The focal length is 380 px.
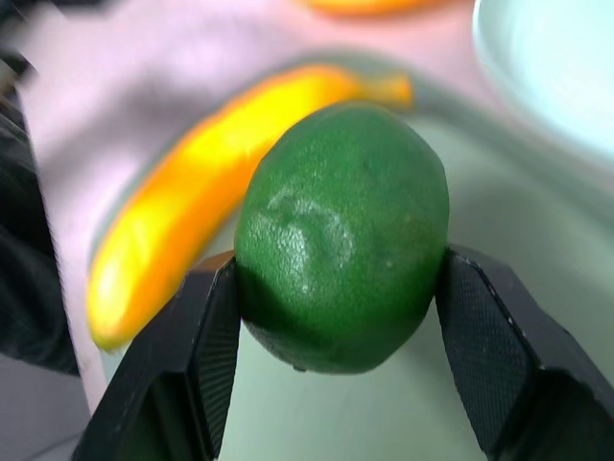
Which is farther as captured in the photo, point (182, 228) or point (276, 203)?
point (182, 228)

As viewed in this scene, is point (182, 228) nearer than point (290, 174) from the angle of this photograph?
No

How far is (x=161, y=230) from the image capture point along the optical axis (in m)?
0.169

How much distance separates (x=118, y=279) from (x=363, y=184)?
0.414 ft

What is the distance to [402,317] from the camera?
8.2cm

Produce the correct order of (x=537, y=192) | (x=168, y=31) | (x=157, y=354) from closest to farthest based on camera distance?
(x=157, y=354)
(x=537, y=192)
(x=168, y=31)

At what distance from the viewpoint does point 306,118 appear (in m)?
0.097

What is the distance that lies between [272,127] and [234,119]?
0.021 m

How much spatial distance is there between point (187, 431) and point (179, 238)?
0.115m

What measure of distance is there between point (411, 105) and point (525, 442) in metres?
0.153

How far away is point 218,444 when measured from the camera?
0.072 metres

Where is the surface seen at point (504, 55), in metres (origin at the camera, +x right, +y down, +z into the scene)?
(0.090, -0.077, 0.165)

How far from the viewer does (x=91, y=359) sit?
18.9cm

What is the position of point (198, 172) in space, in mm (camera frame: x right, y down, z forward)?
(-48, -27, 176)

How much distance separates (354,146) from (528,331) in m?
0.049

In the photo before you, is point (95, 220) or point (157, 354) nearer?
point (157, 354)

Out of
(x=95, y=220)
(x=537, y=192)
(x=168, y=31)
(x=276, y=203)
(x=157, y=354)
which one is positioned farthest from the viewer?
(x=168, y=31)

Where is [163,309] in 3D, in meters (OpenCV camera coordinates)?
(-0.026, 0.015, 0.070)

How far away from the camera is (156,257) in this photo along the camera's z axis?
16.5 centimetres

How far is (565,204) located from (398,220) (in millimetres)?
98

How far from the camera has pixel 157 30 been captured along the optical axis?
0.339m

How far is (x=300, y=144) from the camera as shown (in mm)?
88

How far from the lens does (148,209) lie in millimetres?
172
